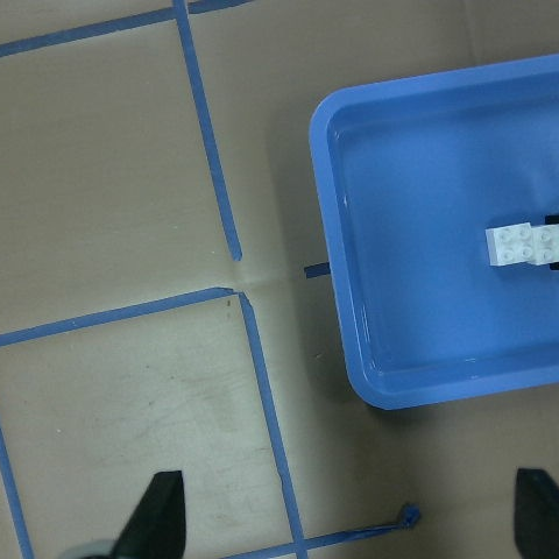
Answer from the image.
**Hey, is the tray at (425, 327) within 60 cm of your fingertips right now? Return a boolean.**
True

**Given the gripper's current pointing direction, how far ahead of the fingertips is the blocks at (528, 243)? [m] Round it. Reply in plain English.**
The forward offset of the blocks at (528, 243) from the gripper's fingertips along the approach axis is 0.30 m.

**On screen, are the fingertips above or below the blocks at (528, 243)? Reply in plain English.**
In the image, the fingertips are below the blocks at (528, 243).

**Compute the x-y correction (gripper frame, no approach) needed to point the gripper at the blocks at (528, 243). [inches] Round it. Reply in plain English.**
Aligning the claw with the blocks at (528, 243) in the gripper frame takes 7 in to the right and 2 in up.

